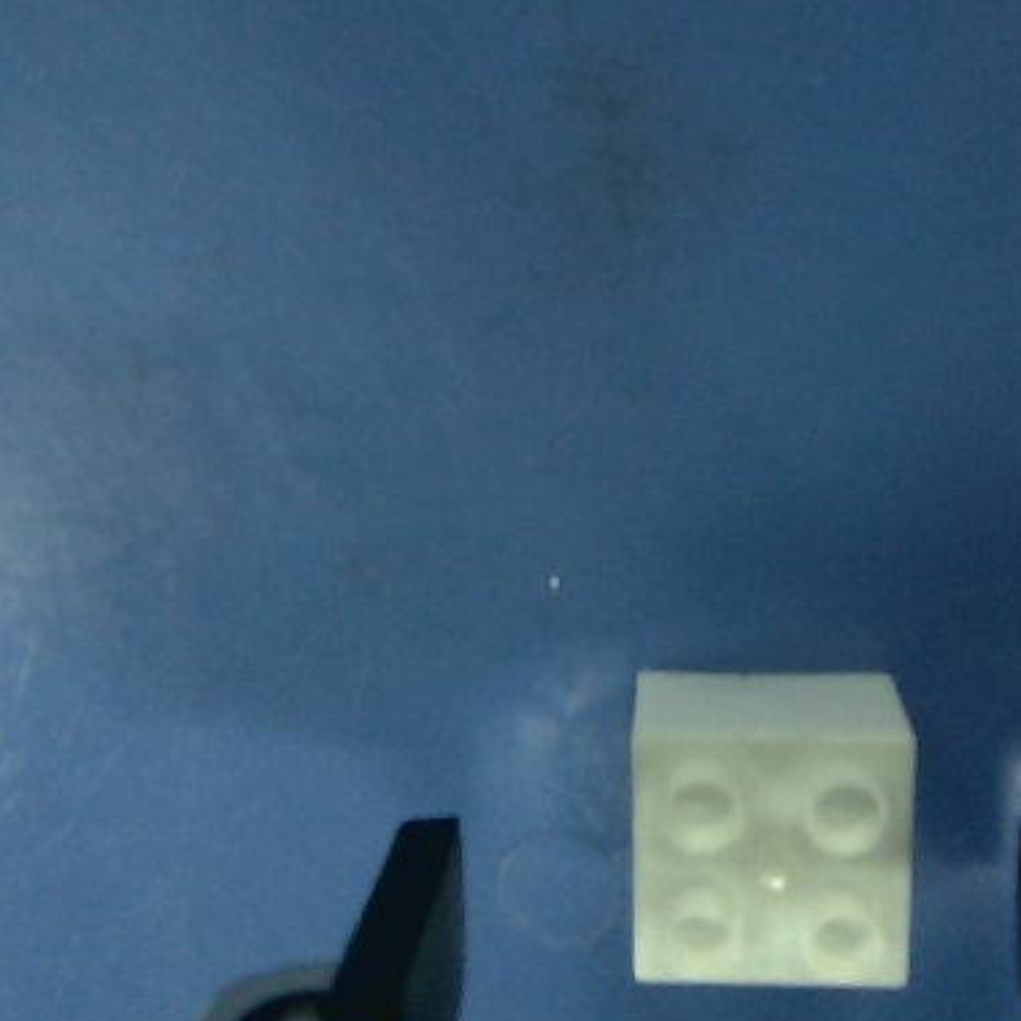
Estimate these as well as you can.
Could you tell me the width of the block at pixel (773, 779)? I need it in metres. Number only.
0.032

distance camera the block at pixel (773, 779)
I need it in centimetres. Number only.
14.7

